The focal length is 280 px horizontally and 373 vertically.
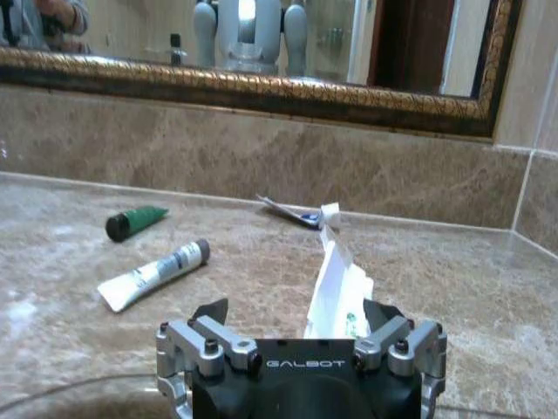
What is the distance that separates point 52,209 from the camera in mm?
433

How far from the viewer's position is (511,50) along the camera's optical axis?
0.50 m

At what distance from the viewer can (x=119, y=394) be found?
0.634ft

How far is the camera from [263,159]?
1.776ft

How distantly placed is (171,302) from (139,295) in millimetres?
30

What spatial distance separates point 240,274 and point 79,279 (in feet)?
0.54

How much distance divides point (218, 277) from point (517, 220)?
0.58 m

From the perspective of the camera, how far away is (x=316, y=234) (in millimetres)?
457

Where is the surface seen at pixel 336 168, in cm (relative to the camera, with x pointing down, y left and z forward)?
(-6.6, -10.6, 54.1)

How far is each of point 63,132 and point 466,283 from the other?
27.57 inches

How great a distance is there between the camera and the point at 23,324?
0.769 ft

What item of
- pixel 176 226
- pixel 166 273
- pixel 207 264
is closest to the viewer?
pixel 166 273

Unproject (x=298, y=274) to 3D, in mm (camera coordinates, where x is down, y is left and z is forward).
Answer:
(55, -21, 346)

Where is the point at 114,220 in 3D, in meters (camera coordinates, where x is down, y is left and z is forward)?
(0.006, 0.211, 0.360)

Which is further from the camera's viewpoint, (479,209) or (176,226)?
(479,209)

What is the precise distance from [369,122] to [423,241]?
0.18m

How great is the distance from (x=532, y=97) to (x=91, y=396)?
2.381ft

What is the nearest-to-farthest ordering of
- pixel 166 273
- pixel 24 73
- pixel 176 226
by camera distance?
pixel 166 273, pixel 176 226, pixel 24 73

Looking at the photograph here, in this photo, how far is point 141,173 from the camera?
1.807 ft

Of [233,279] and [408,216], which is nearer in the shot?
[233,279]

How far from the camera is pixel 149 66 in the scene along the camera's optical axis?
19.85 inches

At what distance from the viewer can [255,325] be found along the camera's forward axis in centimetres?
26.1
